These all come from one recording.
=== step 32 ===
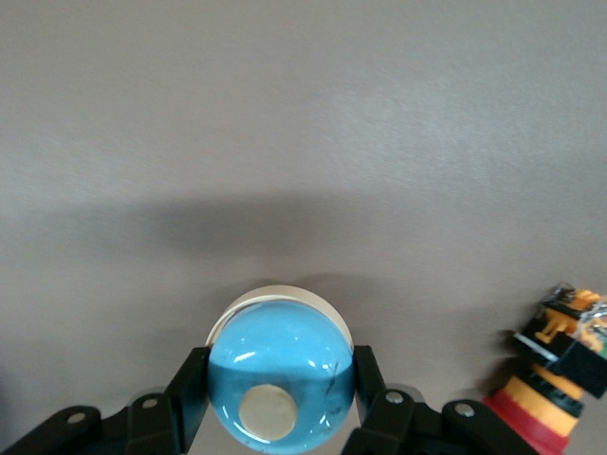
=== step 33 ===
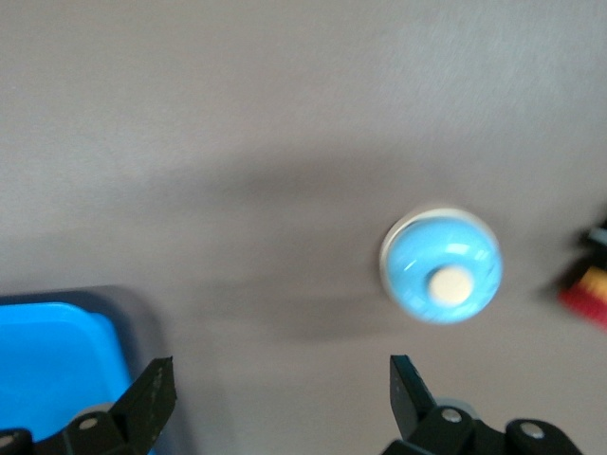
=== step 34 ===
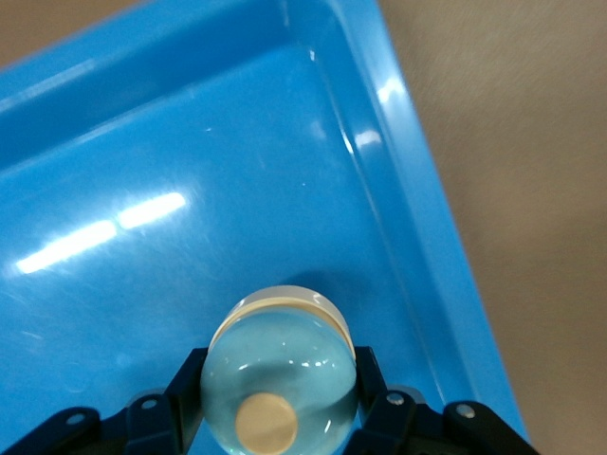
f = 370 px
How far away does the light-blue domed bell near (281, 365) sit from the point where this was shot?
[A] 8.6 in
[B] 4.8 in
B
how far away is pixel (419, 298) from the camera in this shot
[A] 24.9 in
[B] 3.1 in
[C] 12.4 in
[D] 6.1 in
D
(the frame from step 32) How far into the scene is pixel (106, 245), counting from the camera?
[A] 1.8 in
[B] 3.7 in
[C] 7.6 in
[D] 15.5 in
C
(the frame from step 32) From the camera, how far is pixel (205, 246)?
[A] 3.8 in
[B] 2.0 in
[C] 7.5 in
C
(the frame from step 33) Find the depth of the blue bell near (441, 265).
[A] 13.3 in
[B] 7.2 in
B
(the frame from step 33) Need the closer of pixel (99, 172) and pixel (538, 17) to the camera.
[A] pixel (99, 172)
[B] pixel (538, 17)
B
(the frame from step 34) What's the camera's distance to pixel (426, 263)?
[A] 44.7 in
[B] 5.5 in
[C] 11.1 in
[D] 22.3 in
B
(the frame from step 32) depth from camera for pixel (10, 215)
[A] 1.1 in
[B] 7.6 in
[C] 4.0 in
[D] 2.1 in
B
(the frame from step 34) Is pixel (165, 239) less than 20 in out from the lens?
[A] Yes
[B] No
A
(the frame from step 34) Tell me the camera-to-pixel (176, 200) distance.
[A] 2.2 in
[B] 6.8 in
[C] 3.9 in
B
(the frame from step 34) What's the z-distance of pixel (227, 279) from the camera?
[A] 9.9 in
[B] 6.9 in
B
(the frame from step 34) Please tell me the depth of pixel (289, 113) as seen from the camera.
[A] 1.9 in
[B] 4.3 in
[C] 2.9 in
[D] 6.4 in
D
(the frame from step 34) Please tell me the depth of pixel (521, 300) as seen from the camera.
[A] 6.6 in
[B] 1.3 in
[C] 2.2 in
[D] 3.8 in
A
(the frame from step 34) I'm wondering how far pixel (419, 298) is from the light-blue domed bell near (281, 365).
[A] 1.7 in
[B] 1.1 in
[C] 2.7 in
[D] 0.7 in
C
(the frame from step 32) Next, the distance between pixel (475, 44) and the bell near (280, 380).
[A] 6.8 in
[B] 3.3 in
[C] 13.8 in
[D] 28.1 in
A
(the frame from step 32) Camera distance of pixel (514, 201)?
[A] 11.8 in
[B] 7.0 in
B
